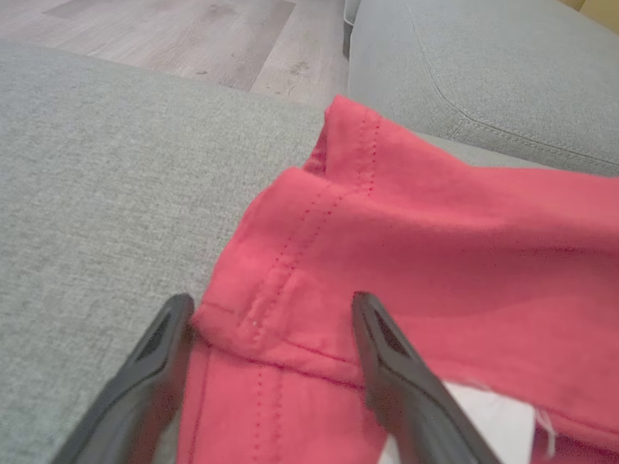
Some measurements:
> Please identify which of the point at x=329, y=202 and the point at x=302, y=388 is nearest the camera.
The point at x=302, y=388 is closer.
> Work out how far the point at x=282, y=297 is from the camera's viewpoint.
It's 3.9 inches away.
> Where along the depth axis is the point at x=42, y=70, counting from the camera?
That's 7.7 inches.
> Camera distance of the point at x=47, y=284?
I'd say 3.8 inches.
